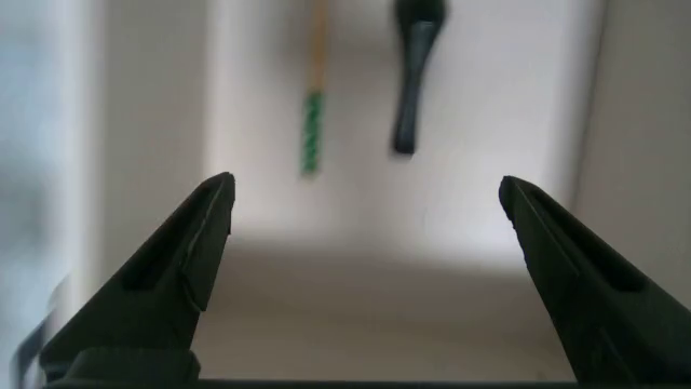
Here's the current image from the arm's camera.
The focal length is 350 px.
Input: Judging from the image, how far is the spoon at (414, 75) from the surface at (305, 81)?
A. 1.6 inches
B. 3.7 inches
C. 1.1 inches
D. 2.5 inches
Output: B. 3.7 inches
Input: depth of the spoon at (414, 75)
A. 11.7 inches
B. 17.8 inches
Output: A. 11.7 inches
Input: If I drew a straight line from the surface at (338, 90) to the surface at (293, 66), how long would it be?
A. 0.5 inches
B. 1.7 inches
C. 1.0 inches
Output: B. 1.7 inches
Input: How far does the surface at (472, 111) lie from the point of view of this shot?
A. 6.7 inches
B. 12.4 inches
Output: B. 12.4 inches
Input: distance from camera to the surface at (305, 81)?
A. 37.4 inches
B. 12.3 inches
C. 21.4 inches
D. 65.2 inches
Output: B. 12.3 inches
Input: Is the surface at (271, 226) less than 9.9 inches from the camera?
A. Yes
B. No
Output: B. No
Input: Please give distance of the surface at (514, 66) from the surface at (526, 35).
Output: 1.1 inches
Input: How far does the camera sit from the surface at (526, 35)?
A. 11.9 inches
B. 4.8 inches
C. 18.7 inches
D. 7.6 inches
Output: A. 11.9 inches
